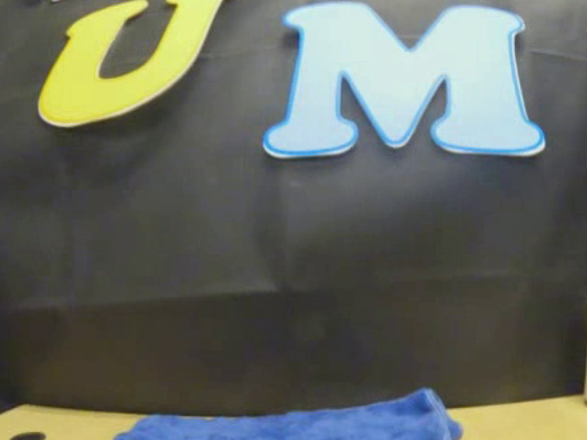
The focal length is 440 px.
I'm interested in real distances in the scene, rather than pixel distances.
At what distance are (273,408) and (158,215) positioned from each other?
361 mm

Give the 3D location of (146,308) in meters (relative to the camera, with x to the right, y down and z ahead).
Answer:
(-0.228, 0.132, 0.616)

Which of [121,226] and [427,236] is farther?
[121,226]

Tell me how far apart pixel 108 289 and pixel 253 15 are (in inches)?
21.92

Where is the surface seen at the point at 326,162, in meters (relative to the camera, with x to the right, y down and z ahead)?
(0.043, -0.093, 0.617)

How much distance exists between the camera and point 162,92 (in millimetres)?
669

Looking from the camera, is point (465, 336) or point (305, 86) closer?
point (465, 336)

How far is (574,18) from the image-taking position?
64.3cm

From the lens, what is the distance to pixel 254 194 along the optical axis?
0.621m

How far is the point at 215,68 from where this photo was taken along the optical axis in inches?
26.58

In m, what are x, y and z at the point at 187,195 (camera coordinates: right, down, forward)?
(-0.160, -0.046, 0.634)

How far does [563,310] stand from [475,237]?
0.627ft

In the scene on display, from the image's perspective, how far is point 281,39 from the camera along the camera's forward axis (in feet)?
2.223

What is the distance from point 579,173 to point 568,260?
0.167m

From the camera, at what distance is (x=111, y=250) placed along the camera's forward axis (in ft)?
2.084

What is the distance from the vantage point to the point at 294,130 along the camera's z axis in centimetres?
63.3

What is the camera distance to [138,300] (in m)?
0.619

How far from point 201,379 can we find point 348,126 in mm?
463

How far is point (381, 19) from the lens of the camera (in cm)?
66.8

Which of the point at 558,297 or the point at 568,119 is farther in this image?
the point at 568,119

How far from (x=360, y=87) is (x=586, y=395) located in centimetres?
63.9
